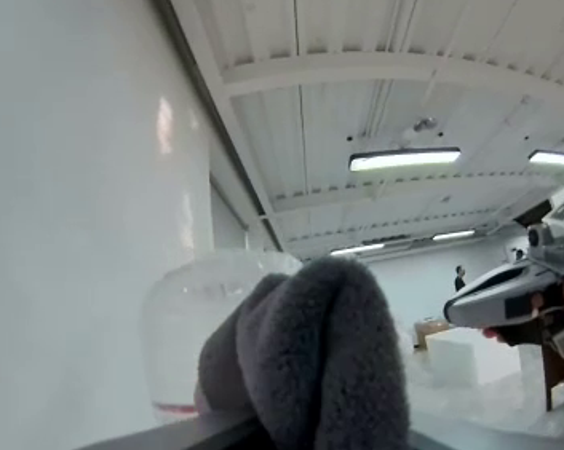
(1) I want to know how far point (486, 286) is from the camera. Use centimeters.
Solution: 19.0 centimeters.
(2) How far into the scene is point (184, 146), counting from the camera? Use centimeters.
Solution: 115.4 centimeters.
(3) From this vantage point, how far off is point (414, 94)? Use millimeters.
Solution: 1673 millimeters.
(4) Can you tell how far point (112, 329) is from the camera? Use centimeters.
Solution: 46.6 centimeters.
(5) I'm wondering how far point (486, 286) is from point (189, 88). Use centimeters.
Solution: 160.2 centimeters.
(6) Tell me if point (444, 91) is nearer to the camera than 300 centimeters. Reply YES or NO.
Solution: YES.
